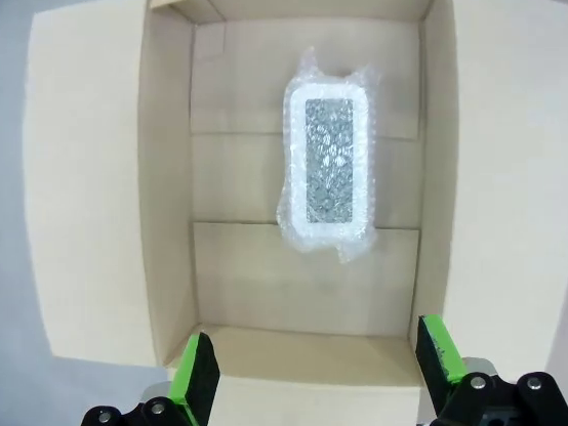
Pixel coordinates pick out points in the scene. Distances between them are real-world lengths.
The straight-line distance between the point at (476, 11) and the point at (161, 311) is 38 cm.
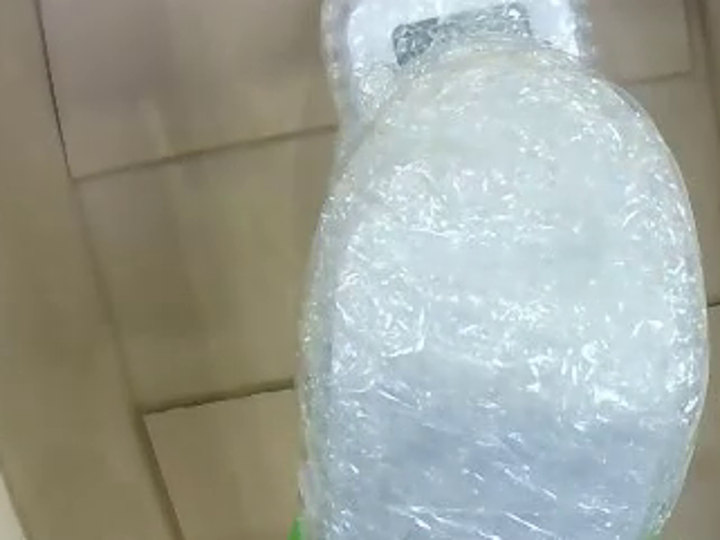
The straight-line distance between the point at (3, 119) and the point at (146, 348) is 11 cm.
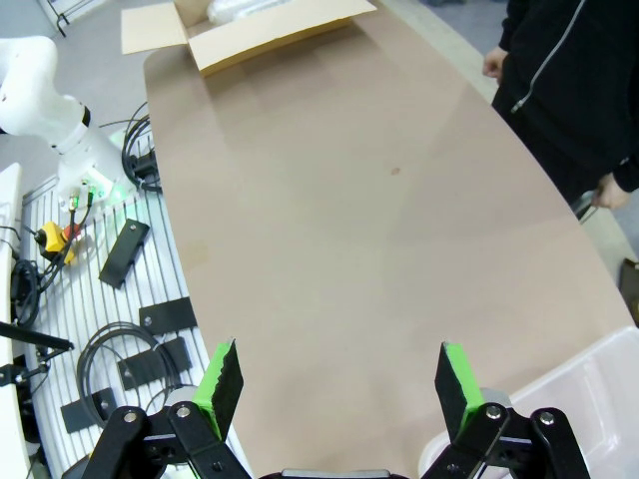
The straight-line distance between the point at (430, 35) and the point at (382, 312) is 211 cm.
